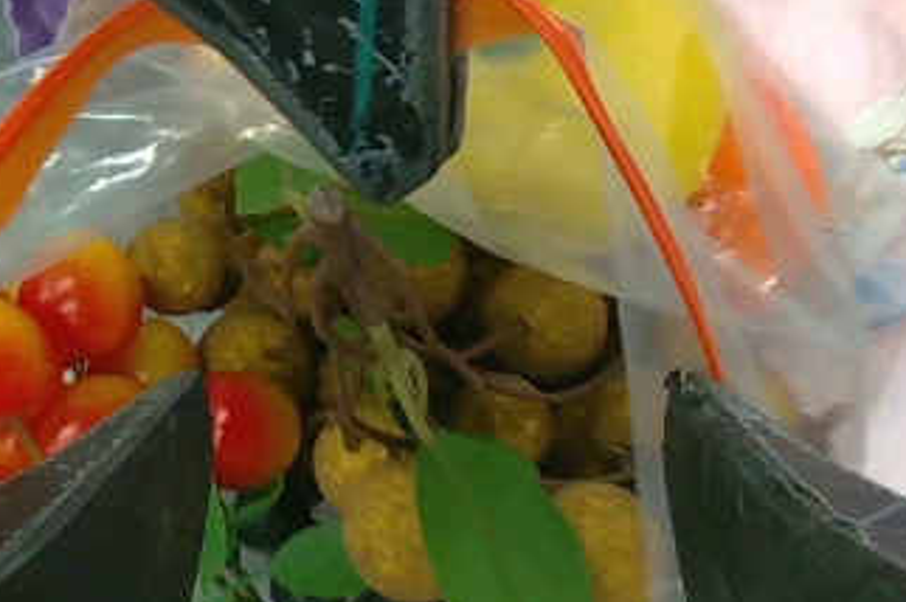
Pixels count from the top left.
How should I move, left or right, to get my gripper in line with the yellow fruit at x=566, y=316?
right
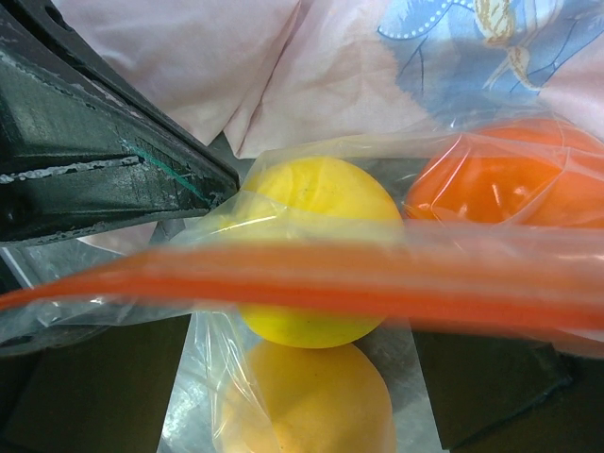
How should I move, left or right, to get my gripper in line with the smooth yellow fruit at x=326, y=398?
right
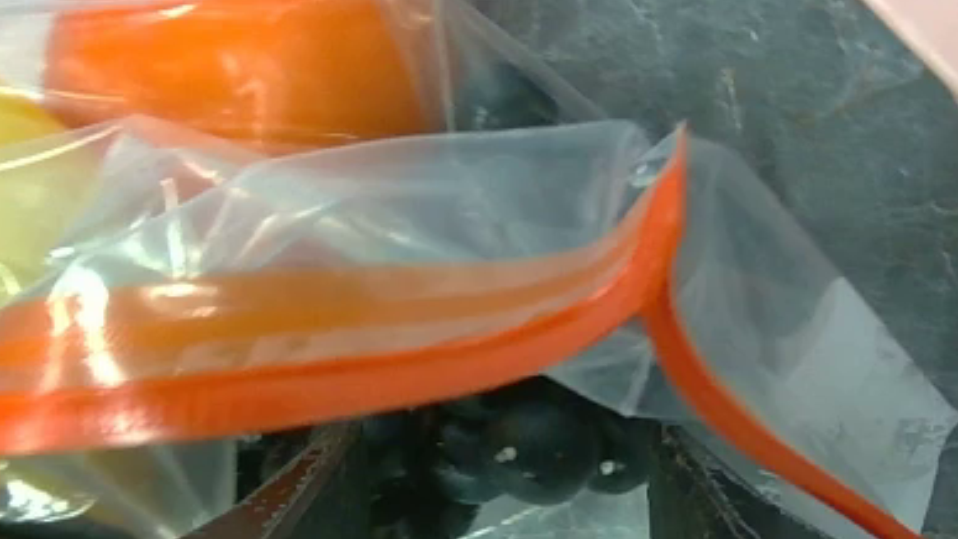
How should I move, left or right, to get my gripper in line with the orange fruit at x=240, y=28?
left
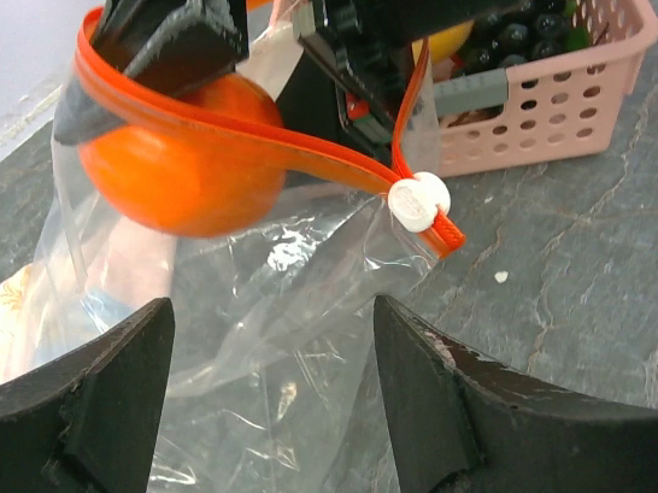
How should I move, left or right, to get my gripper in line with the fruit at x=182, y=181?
left
